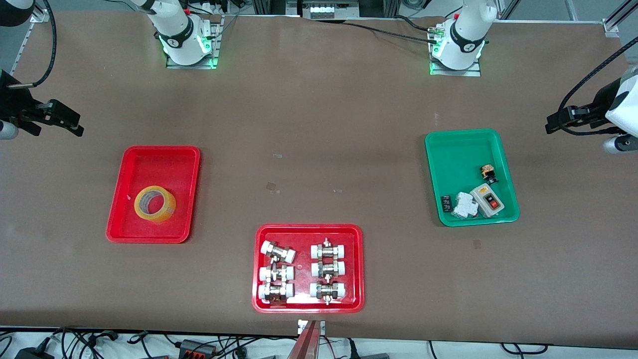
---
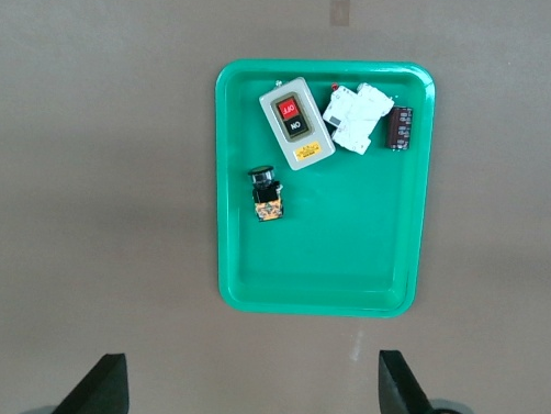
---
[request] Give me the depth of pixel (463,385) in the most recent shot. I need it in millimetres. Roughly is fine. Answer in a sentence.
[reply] The z-distance from the camera to pixel (463,385) in the most recent shot is 627 mm.
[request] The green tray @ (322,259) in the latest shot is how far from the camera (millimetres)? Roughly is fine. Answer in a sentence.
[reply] From where the picture was taken, the green tray @ (322,259) in the latest shot is about 590 mm away.
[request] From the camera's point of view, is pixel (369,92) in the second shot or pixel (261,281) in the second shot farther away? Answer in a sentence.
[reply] For pixel (261,281) in the second shot versus pixel (369,92) in the second shot, the deeper object is pixel (261,281) in the second shot.
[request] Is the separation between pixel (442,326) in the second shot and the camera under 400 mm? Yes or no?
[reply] no
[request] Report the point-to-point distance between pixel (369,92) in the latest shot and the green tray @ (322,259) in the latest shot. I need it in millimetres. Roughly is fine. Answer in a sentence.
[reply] Measured in 3D, the distance from pixel (369,92) in the latest shot to the green tray @ (322,259) in the latest shot is 232 mm.
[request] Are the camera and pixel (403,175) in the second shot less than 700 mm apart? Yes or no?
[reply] yes
